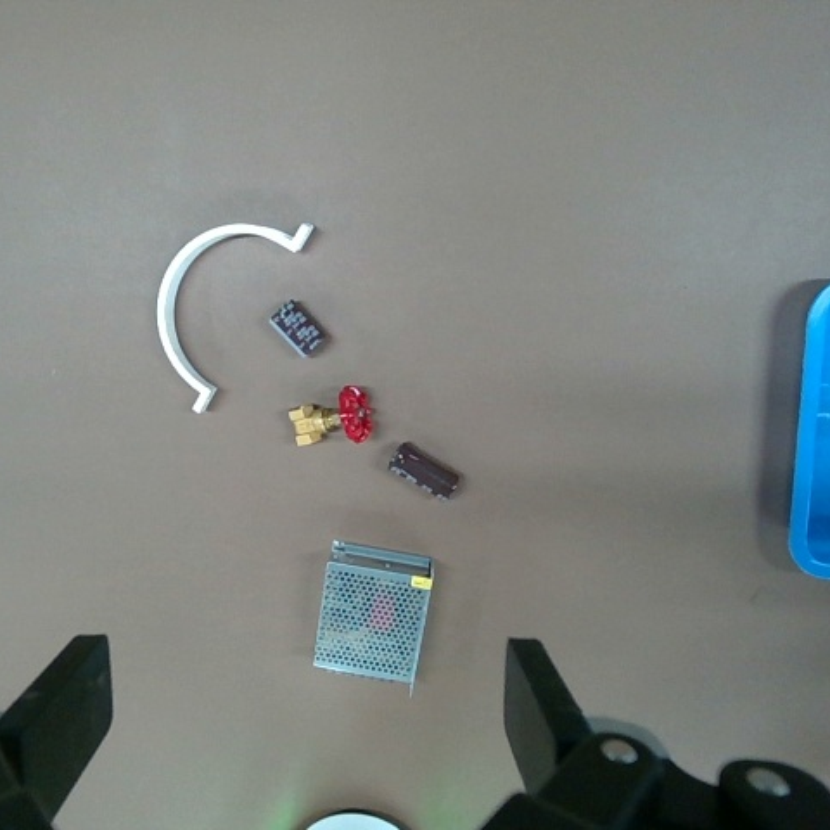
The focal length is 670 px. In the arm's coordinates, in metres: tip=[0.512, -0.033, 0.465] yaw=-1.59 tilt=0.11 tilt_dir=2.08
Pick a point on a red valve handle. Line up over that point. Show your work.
Red valve handle: pixel (357, 422)
Spot straight below the gripper: (386, 416)
Error right in the picture ≈ -0.024 m
Error up in the picture ≈ 0.000 m
Picture right, in the arm's axes = (cos(yaw), sin(yaw)) = (cos(-1.59), sin(-1.59)) = (-0.019, -1.000)
Picture up, in the arm's axes = (-sin(yaw), cos(yaw)) = (1.000, -0.019)
Move = error right · picture right + error up · picture up = -0.024 · (-0.019, -1.000) + 0.000 · (1.000, -0.019) = (0.000, 0.024) m
Goal = tip + move = (0.512, -0.033) + (0.000, 0.024) = (0.512, -0.009) m
Distance to move = √(0.000² + 0.024²) = 0.024 m
Lined up before moving (within 0.02 m)? 0.024 ≥ 0.02, so no
